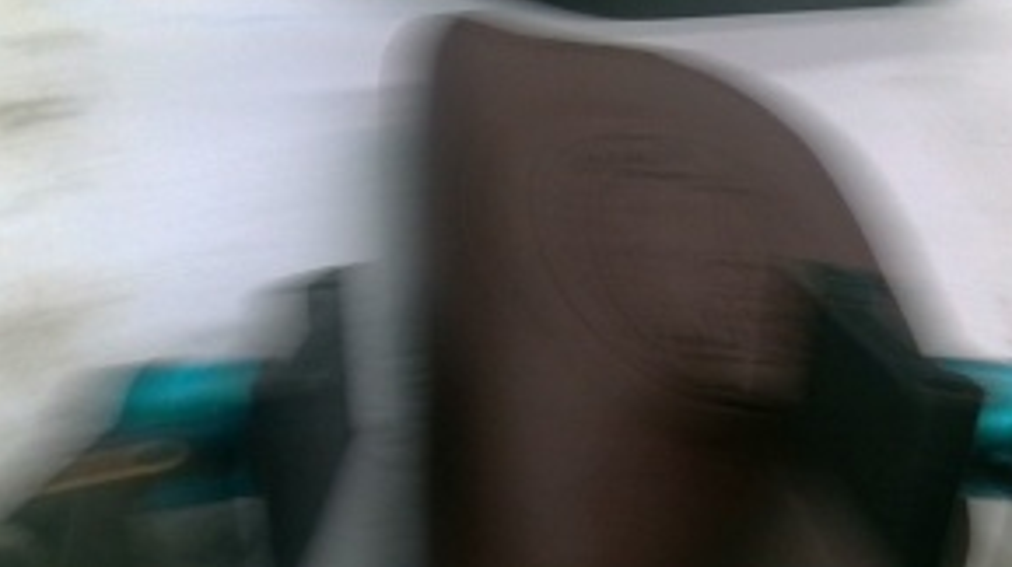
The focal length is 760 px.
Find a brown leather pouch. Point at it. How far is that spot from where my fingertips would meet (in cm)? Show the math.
Where the fingertips would meet: pixel (576, 361), depth ≈ 11.4 cm
Brown leather pouch: pixel (698, 425), depth ≈ 10.2 cm
Ahead = object depth − fingertip depth = 10.2 − 11.4 = -1.2 cm
Right of the fingertips ≈ 1.6 cm
Down from the fingertips ≈ 0.8 cm
Total distance = √(ahead² + right² + down²) = √((-1.2)² + 1.6² + 0.8²) = 2.2 cm
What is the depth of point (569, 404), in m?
0.10
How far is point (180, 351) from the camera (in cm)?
10.6
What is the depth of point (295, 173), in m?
0.13
